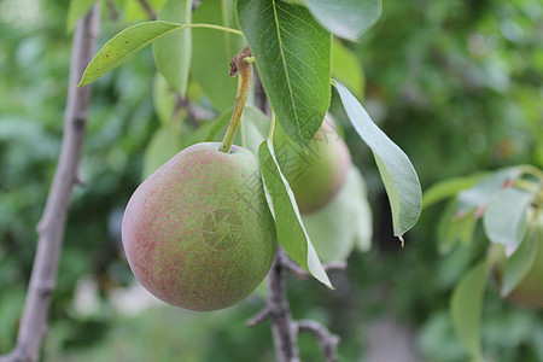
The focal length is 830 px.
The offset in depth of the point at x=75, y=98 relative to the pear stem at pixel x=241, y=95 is 193 millimetres.
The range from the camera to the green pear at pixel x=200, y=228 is 324 millimetres.
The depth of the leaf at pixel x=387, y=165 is 315 millimetres.
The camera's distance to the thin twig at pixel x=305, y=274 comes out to 443 millimetres.
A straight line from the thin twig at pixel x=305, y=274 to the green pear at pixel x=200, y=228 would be 132 millimetres long.
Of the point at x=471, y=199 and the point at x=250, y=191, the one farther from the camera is the point at x=471, y=199.
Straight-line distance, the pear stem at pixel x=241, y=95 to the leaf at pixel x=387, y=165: 71 millimetres.
